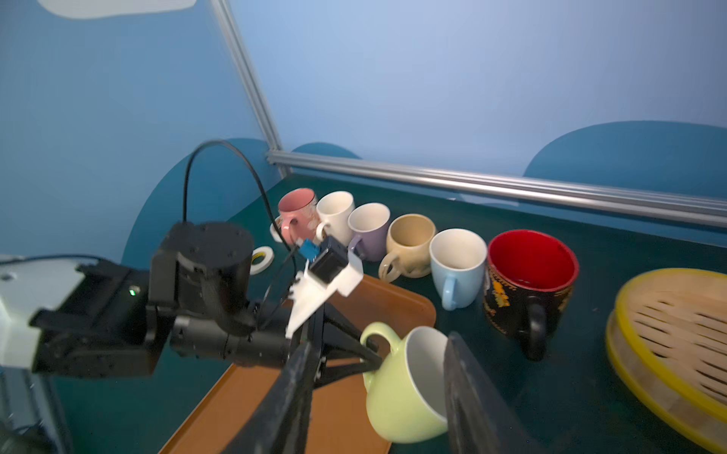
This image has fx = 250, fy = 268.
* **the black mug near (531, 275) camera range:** 395 millimeters
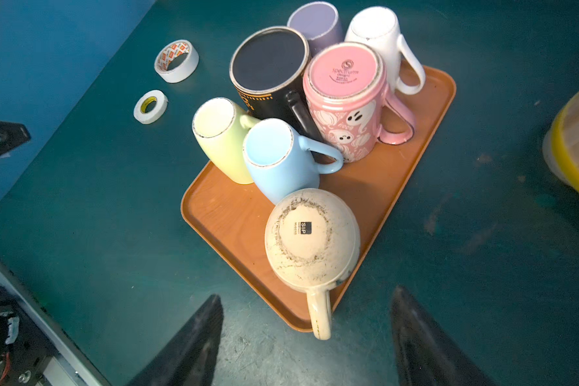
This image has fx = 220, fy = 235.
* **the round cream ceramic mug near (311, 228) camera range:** 203 millimeters
